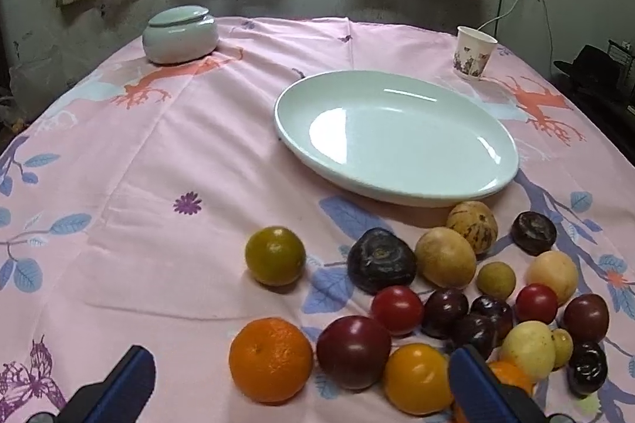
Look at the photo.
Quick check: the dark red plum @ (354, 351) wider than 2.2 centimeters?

yep

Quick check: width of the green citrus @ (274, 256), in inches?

1.5 inches

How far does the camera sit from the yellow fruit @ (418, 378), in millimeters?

165 millimeters

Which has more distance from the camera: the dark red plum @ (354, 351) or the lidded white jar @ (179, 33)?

the lidded white jar

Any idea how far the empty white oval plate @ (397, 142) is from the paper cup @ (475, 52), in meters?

0.309 meters

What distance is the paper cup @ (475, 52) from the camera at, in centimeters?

48.6 centimeters

